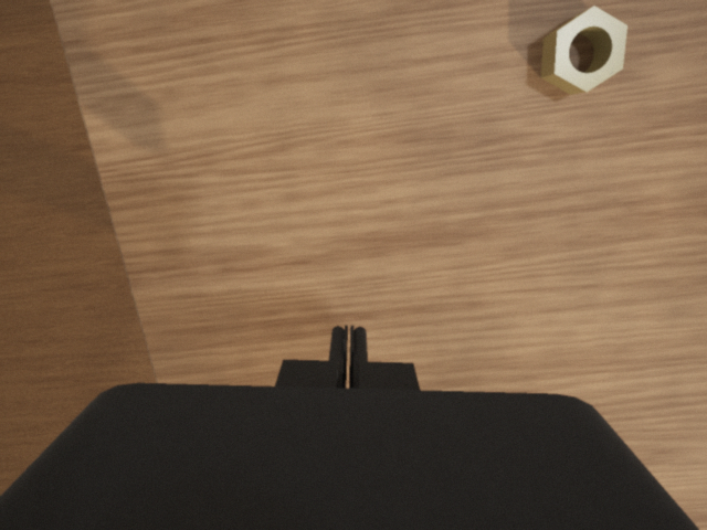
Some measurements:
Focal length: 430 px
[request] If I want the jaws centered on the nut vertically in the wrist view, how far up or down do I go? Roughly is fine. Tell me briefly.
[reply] Target offset 101 millimetres up.
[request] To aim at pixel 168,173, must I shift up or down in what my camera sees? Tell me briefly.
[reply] Up, in the camera frame.
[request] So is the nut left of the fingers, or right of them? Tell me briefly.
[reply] Right, I think.
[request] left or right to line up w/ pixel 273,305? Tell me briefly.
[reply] left
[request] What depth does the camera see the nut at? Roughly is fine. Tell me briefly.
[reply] Somewhere near 167 millimetres.
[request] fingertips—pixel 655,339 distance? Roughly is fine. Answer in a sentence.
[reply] I estimate 167 millimetres.
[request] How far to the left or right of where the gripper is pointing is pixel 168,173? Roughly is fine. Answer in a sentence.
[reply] That's 82 millimetres to the left.
